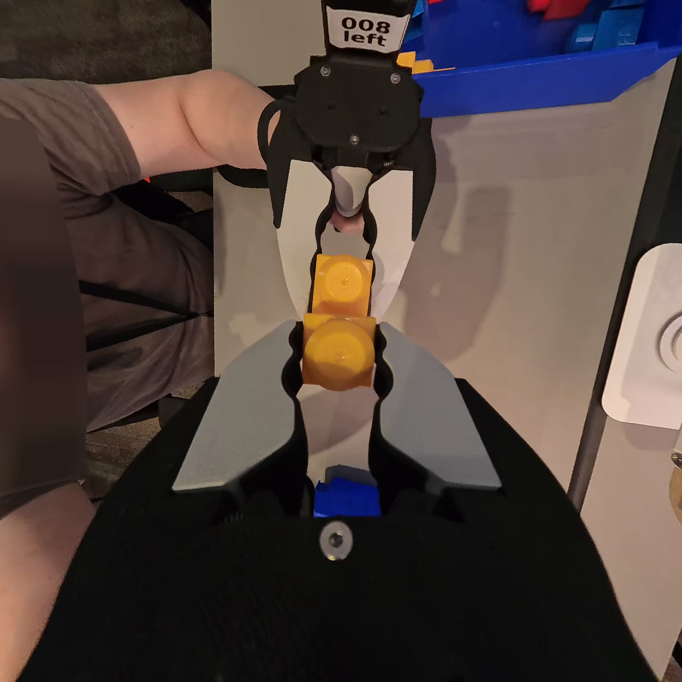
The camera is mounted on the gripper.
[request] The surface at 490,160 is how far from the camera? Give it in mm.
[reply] The camera sees the surface at 490,160 at a depth of 366mm.
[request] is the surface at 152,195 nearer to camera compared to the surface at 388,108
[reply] No.
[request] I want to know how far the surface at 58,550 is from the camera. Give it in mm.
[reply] From where the picture was taken, the surface at 58,550 is about 258mm away.
